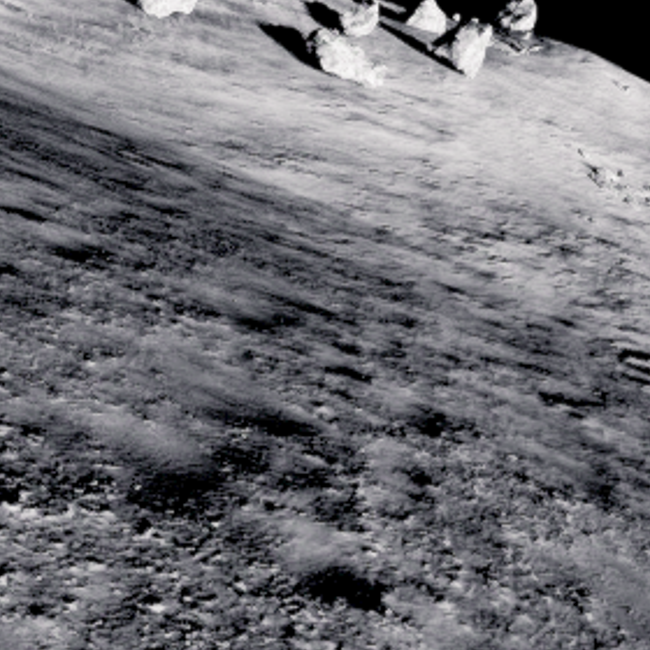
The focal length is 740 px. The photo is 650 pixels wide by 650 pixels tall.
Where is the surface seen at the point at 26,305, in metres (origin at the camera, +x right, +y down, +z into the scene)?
(-2.49, -0.17, 5.87)

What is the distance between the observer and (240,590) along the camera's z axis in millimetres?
3890

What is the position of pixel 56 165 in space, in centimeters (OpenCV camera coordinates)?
(-412, -245, 1100)

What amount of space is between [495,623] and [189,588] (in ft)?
7.49

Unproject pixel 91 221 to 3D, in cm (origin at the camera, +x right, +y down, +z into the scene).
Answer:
(-297, -132, 914)

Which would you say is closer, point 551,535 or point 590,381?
point 551,535

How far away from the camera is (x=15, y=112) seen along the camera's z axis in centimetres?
1353

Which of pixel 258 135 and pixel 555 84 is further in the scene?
pixel 555 84

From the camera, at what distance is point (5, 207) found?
797 centimetres

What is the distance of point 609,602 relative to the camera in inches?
246

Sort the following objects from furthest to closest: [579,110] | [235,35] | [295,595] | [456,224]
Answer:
1. [579,110]
2. [235,35]
3. [456,224]
4. [295,595]

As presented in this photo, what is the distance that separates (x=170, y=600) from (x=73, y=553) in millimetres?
537

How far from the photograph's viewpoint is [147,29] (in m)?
27.8

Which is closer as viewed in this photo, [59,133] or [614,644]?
[614,644]

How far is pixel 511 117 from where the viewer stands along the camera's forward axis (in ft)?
131

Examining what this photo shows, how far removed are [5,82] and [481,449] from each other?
1389 centimetres

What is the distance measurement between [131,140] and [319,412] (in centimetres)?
1144

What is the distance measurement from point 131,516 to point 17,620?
114cm

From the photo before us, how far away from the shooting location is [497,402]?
10.2 metres

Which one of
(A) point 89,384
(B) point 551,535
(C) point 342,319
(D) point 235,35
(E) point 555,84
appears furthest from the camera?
(E) point 555,84

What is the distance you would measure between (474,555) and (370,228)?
13.7 m

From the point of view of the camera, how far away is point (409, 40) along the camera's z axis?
1767 inches

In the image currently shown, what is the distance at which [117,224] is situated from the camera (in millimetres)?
9599
